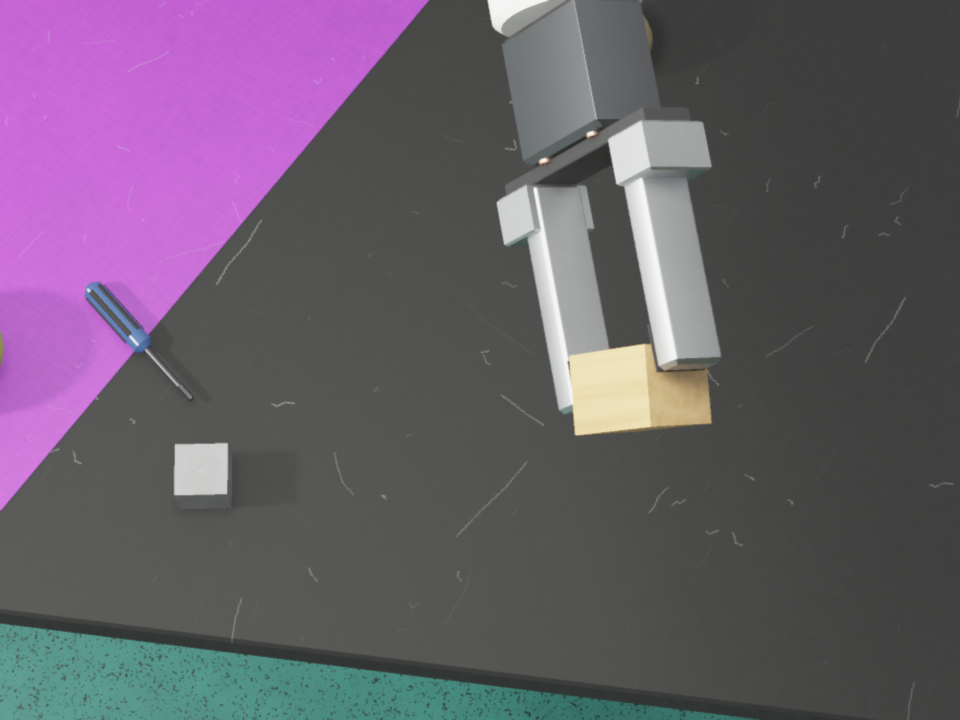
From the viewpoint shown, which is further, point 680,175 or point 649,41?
point 649,41

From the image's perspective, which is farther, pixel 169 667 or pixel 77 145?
pixel 169 667

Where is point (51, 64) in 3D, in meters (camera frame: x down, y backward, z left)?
(-0.163, -1.597, 0.236)

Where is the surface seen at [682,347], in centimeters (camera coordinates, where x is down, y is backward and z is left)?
(-0.5, -111.7, -7.8)

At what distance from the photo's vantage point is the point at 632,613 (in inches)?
58.98

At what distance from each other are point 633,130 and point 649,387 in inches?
3.94

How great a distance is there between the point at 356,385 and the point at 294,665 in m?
0.859

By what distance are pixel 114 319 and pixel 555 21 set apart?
450 mm

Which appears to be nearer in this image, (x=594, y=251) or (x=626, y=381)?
(x=626, y=381)

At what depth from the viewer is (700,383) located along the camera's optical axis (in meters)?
1.139

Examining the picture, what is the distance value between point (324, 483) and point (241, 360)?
0.269 feet

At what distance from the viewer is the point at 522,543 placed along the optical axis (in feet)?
4.955

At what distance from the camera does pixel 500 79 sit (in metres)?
1.594

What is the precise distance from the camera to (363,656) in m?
1.492

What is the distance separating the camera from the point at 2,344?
1.513 m

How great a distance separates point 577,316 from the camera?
1182 millimetres

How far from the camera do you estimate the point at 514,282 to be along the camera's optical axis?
5.105 feet
